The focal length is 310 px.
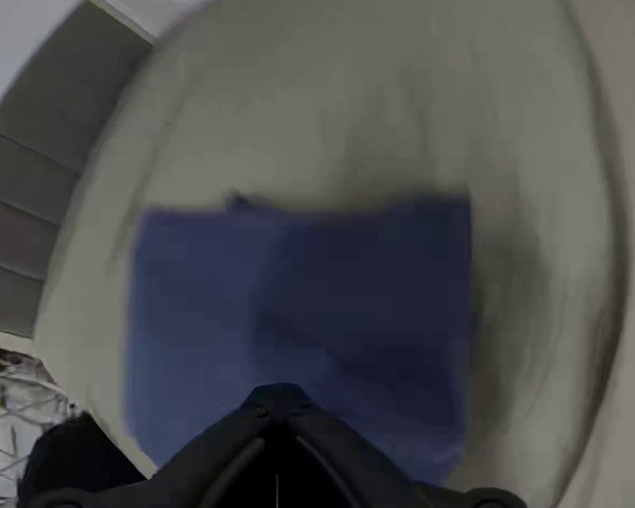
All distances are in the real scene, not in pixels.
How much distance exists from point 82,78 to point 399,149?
1.047 metres

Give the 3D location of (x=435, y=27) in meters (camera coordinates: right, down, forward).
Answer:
(0.092, -0.163, 0.178)

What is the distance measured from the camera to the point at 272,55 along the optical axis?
0.273 metres

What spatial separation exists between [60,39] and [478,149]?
3.858 ft

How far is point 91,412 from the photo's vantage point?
10.48 inches

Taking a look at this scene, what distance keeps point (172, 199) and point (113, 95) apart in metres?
0.848

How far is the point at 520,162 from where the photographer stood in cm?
12.7

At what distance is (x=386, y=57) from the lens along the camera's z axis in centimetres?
19.3

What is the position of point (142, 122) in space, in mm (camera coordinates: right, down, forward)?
(-288, -226, 434)

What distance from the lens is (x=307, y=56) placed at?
0.790 feet

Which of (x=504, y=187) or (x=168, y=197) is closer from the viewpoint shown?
(x=504, y=187)

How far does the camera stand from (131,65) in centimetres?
82.1

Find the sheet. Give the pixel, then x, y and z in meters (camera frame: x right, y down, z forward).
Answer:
(373, 70), at (0.043, -0.129, 0.195)

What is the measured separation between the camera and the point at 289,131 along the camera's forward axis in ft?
0.713

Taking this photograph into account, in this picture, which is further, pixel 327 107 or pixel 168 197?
pixel 168 197

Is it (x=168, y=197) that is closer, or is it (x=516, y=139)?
(x=516, y=139)

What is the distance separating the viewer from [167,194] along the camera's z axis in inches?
11.43

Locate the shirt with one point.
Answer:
[293, 293]

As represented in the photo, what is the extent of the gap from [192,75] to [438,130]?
1.245 ft
